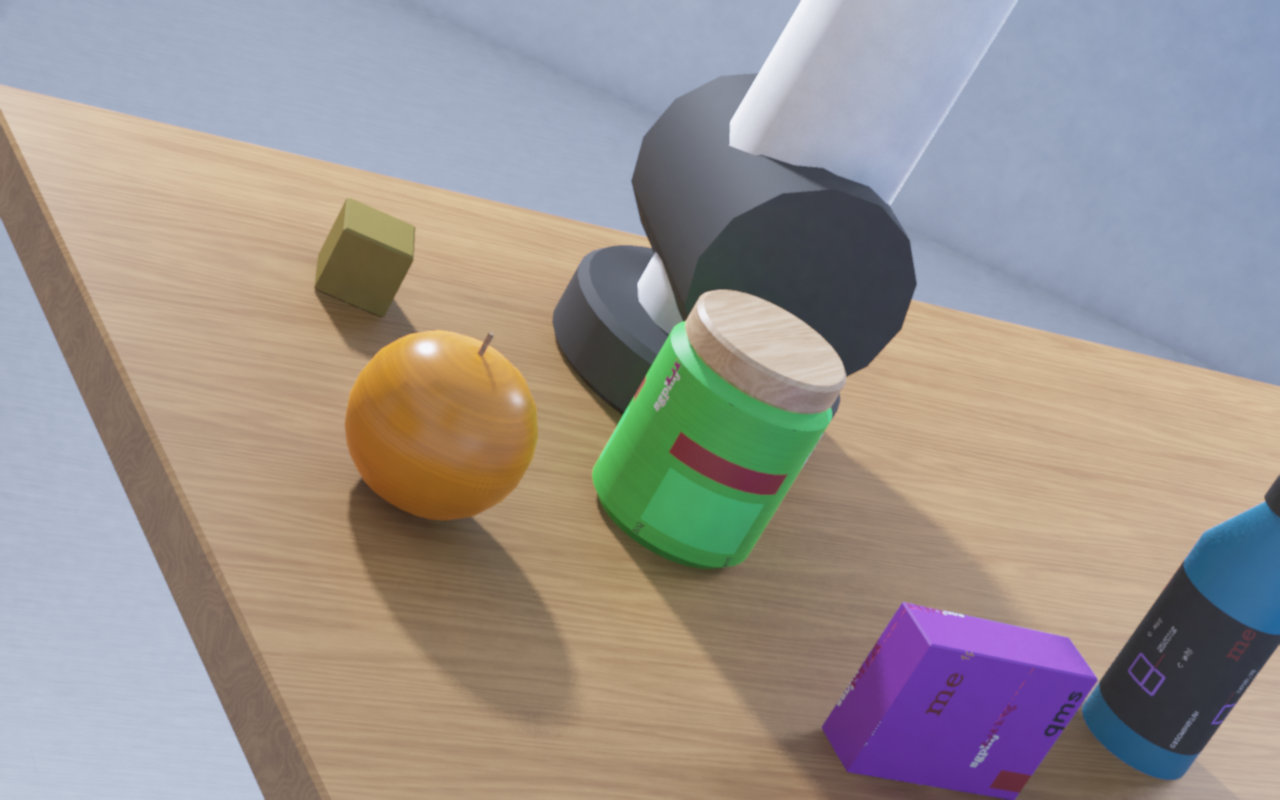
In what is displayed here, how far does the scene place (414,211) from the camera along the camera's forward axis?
134.1 cm

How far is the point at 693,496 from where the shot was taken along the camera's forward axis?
1.146 metres

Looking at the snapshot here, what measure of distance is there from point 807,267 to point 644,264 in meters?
0.124

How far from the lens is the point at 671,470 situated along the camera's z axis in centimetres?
114.5

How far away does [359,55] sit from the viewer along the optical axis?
12.978 ft

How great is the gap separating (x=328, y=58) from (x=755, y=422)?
2846mm

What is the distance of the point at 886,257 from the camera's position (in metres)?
1.236

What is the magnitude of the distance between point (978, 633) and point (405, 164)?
268.7 cm

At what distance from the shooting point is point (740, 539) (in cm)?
116.5

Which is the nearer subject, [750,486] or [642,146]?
[750,486]

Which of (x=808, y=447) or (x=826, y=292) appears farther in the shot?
(x=826, y=292)

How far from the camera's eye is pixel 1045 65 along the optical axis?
4.347m

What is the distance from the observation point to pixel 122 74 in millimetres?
3510

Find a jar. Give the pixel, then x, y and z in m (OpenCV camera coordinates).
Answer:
(718, 430), at (0.032, 0.013, 1.133)

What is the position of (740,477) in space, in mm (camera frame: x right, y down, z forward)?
(42, 32, 1142)

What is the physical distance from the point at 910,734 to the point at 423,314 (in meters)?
0.313

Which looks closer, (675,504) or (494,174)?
(675,504)

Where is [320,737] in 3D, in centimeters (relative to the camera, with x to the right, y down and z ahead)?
(-10.9, 11.5, 93.7)
